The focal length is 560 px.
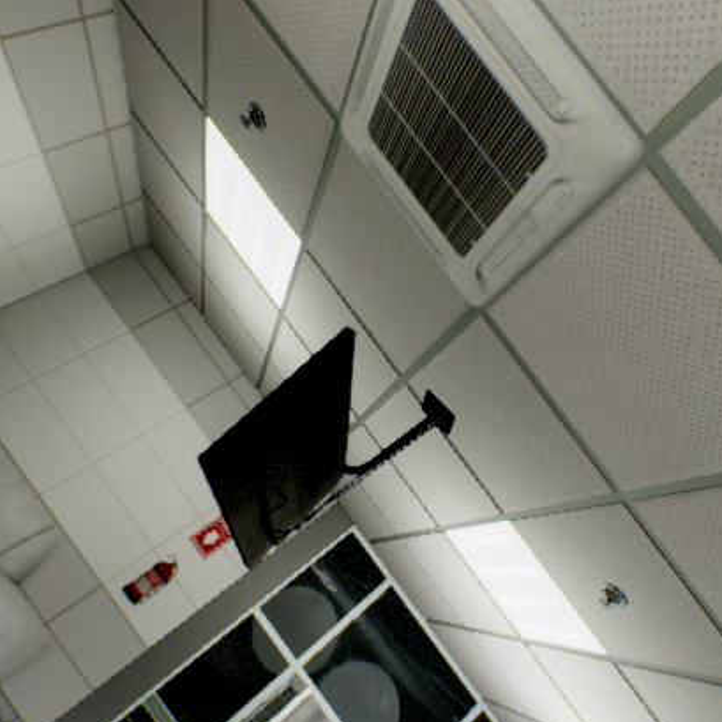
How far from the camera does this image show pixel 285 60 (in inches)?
104

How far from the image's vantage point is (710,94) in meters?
1.31

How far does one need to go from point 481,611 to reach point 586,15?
408cm

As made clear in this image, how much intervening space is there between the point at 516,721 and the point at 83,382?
534cm

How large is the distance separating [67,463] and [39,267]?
1.86m

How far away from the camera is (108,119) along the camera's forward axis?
4625 mm

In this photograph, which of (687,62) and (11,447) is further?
(11,447)

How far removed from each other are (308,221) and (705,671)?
3.03 m

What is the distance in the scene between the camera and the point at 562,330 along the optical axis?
2071 mm

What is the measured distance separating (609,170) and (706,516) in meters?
1.30

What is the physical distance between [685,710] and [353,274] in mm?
2887

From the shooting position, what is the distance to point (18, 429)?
5513 mm

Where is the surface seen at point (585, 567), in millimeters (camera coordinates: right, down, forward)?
(1165, 1071, 2772)

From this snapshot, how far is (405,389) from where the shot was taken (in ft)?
11.0

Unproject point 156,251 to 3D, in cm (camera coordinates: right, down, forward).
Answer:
(-219, -117, 644)

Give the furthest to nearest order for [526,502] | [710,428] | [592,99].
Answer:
[526,502] > [710,428] > [592,99]

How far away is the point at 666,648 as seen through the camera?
256 cm

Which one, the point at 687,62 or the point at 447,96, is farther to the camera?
the point at 447,96

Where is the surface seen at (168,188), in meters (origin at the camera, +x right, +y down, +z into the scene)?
(-1.56, -1.41, 4.90)

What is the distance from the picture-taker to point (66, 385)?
5.75 meters

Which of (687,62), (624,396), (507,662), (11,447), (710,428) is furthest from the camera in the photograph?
(11,447)

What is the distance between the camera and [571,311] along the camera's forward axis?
1.99m

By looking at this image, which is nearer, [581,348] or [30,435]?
[581,348]
